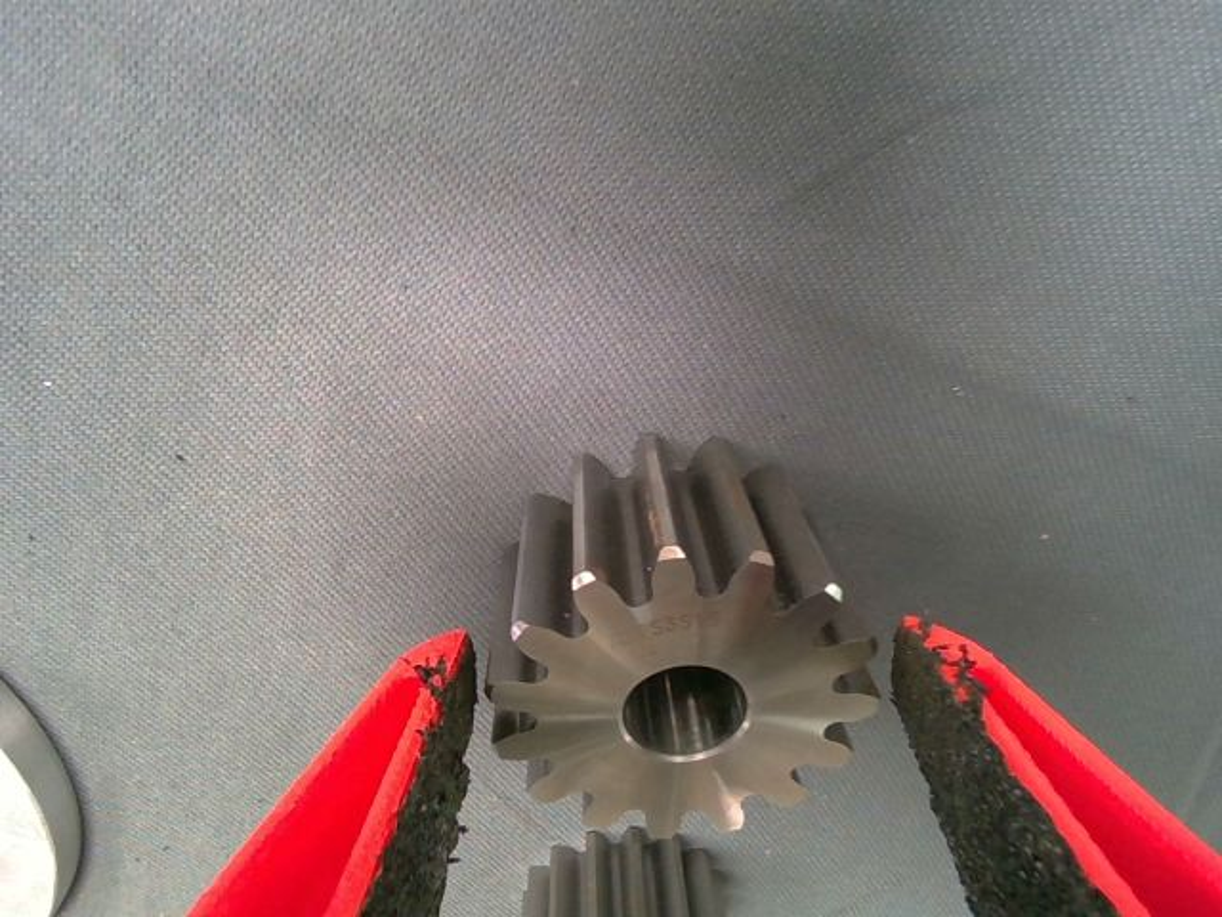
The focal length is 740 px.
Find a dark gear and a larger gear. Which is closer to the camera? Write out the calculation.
Dark gear: pixel (623, 883), depth ≈ 13.6 cm
Larger gear: pixel (680, 648), depth ≈ 8.2 cm
Depths: 8.2 < 13.6
Answer: larger gear
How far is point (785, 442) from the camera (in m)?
0.104
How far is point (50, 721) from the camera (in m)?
0.119
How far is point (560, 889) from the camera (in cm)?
13.7
